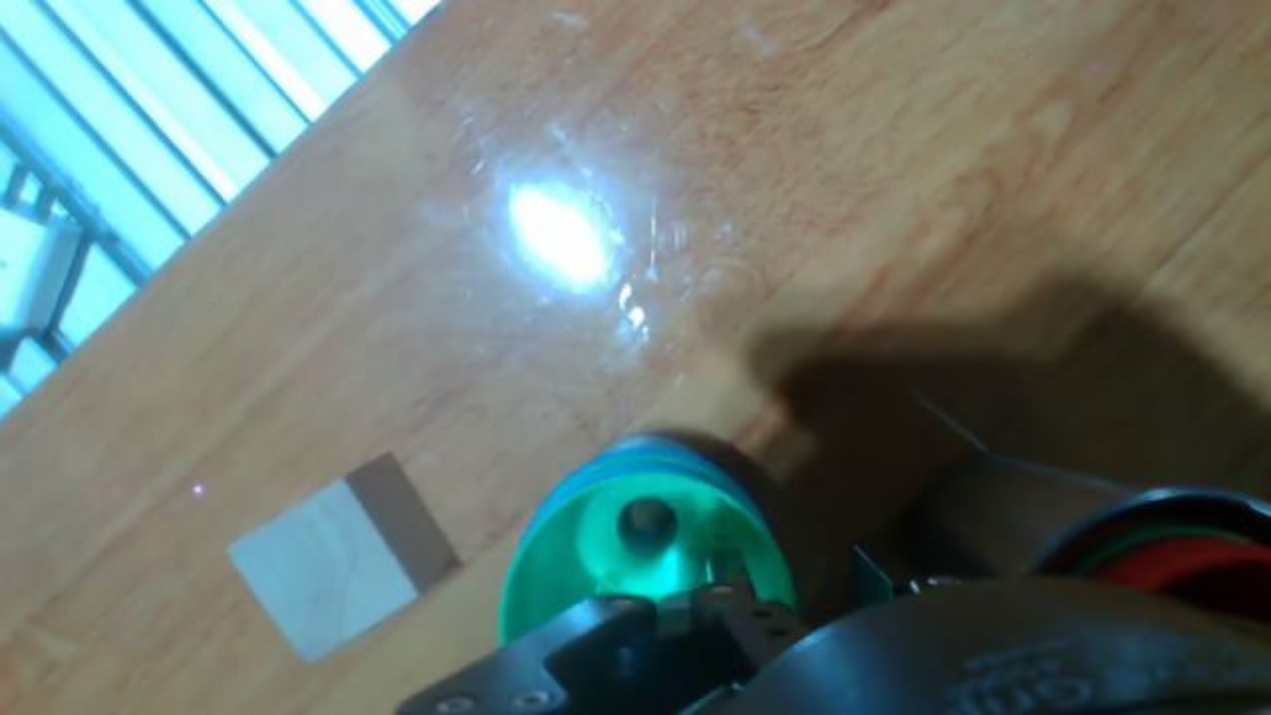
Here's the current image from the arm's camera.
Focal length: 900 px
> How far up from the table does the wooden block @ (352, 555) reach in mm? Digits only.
51
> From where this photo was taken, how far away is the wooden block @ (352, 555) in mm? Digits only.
305
